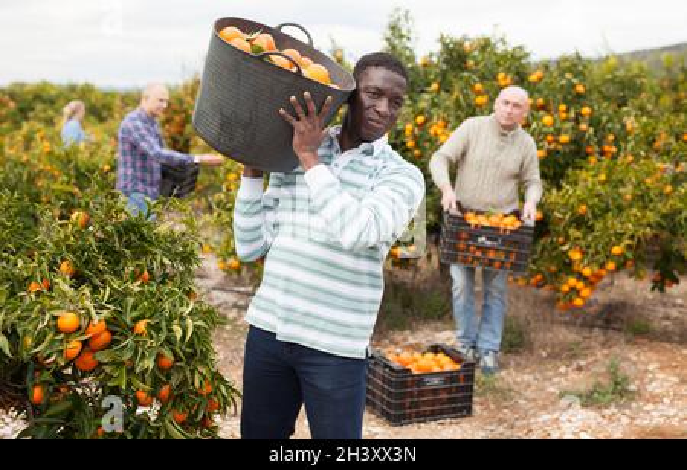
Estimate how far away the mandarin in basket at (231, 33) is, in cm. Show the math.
Endpoints: (219, 36), (242, 32)
Physical span ≈ 6.6 cm
Apparent span = √((242 - 219)² + (36 - 32)²) = 23 px
Focal length ≈ 780 px
Distance from the camera = focal length × physical span / apparent span = 780 × 6.6 / 23 = 223.8 cm
